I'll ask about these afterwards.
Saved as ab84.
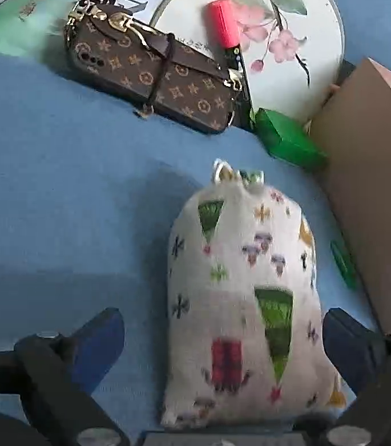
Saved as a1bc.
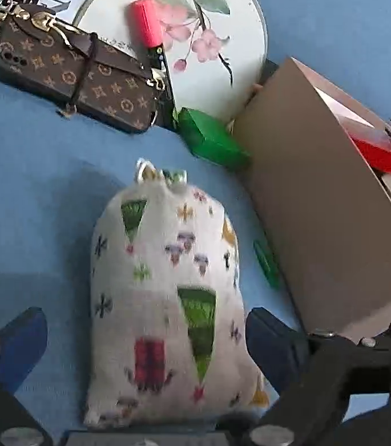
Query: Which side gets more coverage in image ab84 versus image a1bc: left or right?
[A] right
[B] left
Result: [B] left
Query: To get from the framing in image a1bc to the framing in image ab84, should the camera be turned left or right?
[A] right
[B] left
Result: [B] left
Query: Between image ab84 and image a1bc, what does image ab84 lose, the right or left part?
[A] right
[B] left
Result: [A] right
